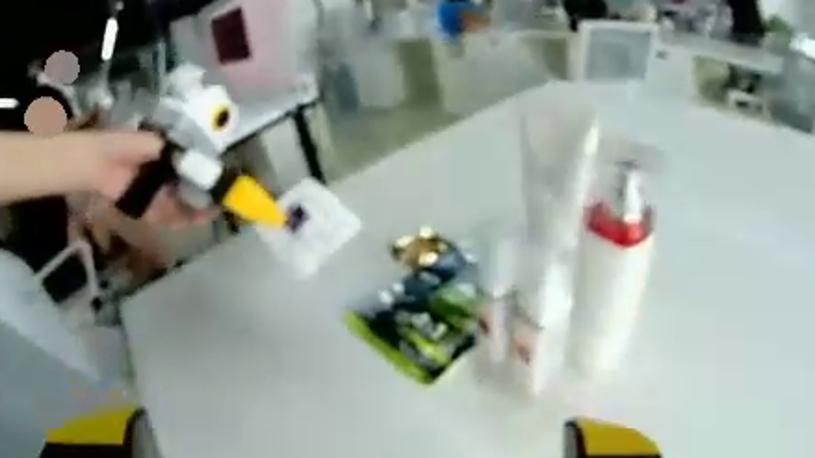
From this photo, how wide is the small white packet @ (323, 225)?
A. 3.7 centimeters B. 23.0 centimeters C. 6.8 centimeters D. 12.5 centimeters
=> C. 6.8 centimeters
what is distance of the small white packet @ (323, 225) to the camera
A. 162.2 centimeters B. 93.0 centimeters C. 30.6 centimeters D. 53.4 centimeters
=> C. 30.6 centimeters
